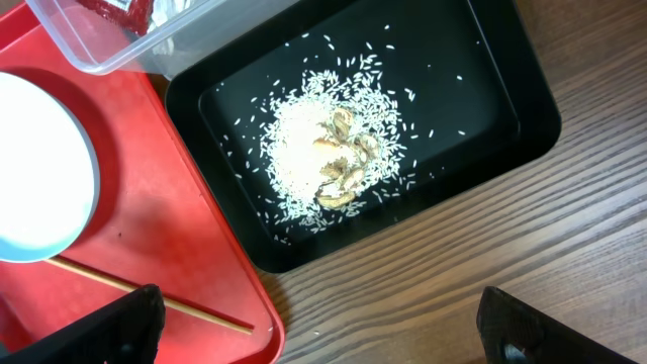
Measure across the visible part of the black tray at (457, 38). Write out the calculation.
Real span ≈ 27.2 cm
Opposite edges: (204, 178), (524, 30)
Apparent span = √((524 - 204)² + (178 - 30)²) = 353 px
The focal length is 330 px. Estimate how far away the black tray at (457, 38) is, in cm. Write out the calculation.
Depth = focal length × real span / apparent span = 330 × 27.2 / 353 = 25.4 cm
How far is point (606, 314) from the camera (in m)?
0.303
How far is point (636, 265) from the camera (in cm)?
29.2
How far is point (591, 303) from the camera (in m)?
0.302
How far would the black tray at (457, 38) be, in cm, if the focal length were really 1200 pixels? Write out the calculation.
Depth = focal length × real span / apparent span = 1200 × 27.2 / 353 = 92.5 cm
